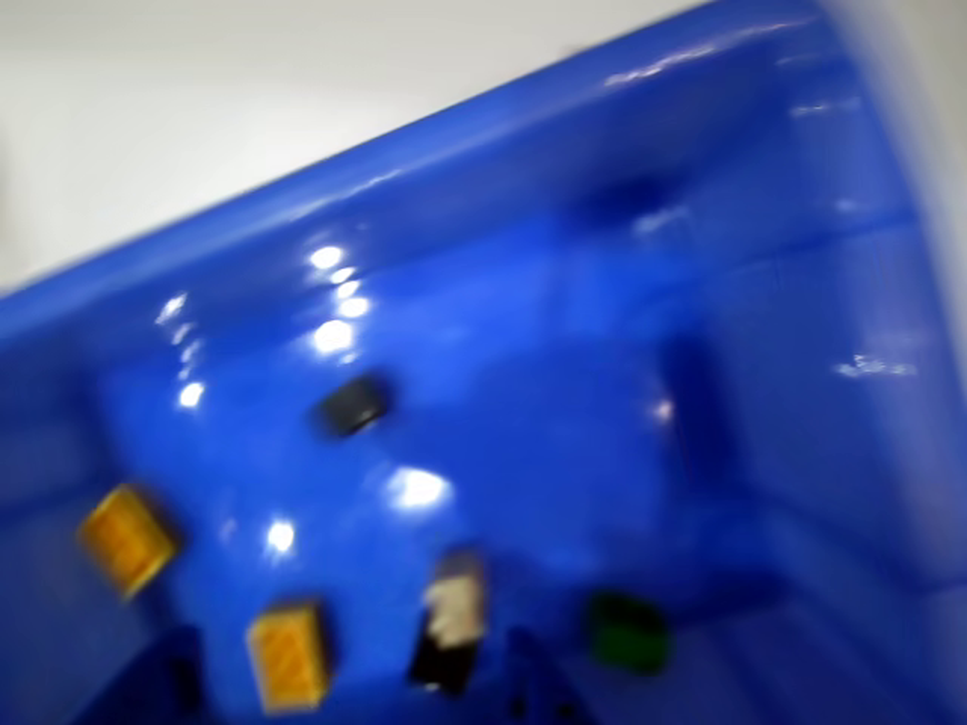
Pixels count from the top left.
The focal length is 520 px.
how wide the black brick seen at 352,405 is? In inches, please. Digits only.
0.5
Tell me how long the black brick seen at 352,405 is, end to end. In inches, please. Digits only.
0.9
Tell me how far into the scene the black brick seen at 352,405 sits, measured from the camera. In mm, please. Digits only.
148
